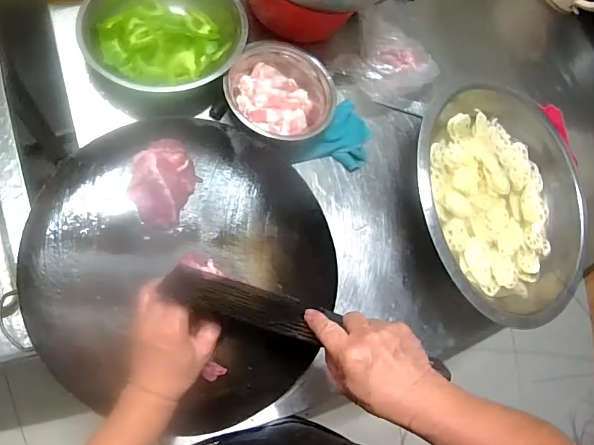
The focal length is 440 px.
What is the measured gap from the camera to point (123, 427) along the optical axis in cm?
36.9

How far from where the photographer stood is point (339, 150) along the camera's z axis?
0.61 metres

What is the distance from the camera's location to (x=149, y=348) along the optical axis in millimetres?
392

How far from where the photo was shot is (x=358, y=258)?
60.1cm

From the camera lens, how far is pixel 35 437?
1037mm

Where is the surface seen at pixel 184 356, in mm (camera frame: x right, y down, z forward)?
(-104, 129, 398)

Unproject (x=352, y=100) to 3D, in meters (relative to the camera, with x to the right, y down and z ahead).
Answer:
(0.091, -0.180, 0.646)

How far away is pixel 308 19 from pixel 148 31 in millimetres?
237

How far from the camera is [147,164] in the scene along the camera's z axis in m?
0.48

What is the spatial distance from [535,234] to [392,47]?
371mm

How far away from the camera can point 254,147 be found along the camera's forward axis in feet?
1.77

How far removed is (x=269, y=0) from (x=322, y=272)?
1.295 feet

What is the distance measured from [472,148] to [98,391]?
0.63 meters

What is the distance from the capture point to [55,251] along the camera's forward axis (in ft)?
1.47

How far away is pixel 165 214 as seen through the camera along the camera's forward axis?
1.583 feet

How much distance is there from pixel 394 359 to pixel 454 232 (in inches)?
12.17

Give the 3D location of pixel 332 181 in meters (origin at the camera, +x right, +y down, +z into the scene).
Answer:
(0.050, -0.056, 0.614)
